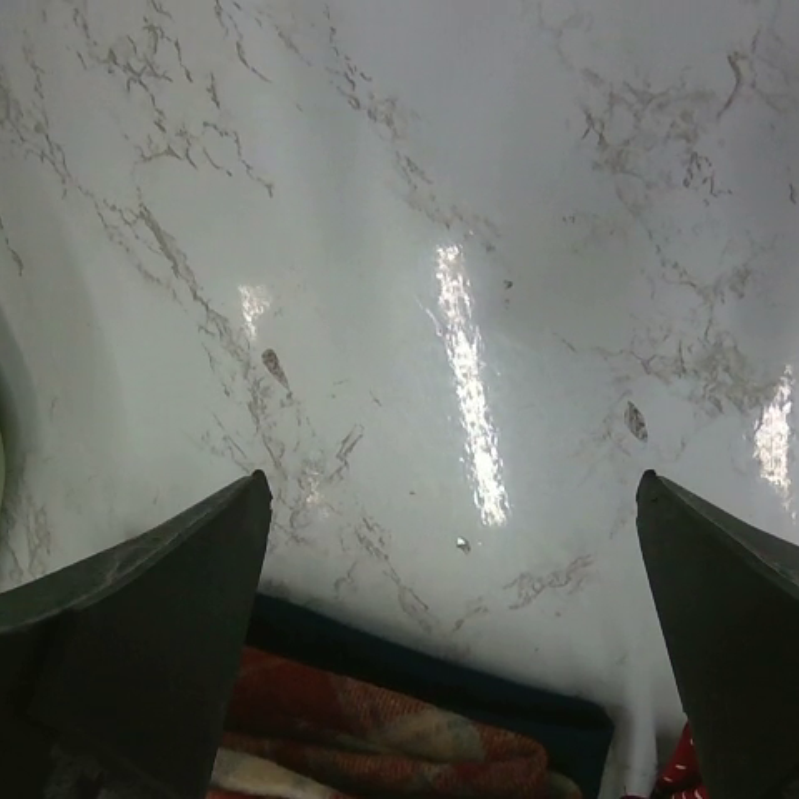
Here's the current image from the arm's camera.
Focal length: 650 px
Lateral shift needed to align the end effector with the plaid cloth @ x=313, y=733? 5.3 centimeters left
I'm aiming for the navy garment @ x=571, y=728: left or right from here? right
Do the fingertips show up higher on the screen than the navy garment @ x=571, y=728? yes
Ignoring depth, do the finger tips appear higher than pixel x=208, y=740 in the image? yes
